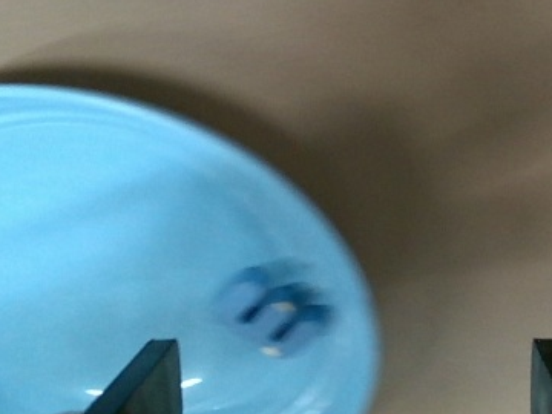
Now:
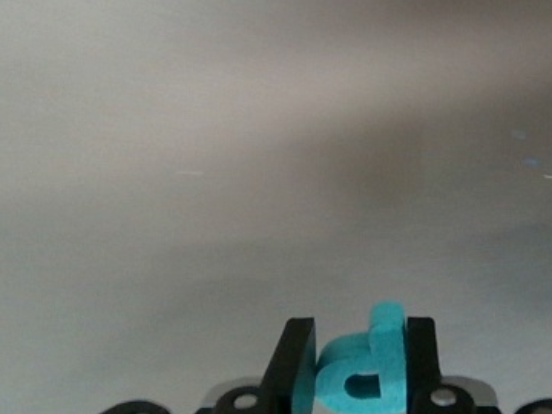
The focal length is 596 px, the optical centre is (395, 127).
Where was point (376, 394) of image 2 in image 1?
moved
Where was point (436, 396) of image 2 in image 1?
on the gripper
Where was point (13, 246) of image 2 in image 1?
out of view
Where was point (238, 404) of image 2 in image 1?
on the gripper
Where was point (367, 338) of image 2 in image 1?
moved
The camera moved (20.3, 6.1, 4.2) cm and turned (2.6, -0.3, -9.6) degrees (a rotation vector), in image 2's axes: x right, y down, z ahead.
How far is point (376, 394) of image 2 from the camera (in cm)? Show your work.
Same point in image 1: it moved, so can't triangulate
Depth ~ 15.0 cm
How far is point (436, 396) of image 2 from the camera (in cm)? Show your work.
Same point in image 1: it moves with the camera, so can't triangulate
Depth ~ 11.7 cm
